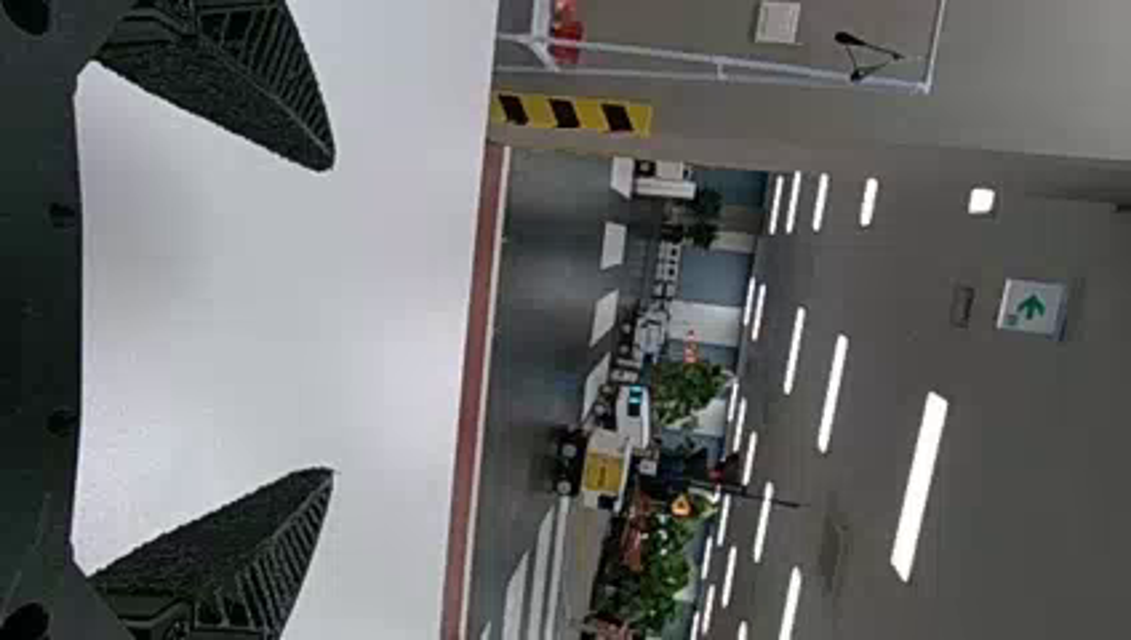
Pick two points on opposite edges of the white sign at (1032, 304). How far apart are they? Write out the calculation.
True size ≈ 22.6 cm
Edge pixels: (1029, 333), (1035, 282)
Apparent size = √((1035 − 1029)² + (333 − 282)²) = 51 px
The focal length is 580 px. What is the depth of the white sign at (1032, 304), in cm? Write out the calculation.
Distance from the camera = focal length × true size ÷ apparent size = 580 × 22.6 ÷ 51 = 257.0 cm
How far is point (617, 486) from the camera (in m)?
5.450
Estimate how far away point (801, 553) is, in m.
6.315
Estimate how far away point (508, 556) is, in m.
4.304
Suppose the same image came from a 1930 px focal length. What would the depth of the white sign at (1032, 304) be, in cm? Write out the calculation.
Distance from the camera = focal length × true size ÷ apparent size = 1930 × 22.6 ÷ 51 = 855.3 cm
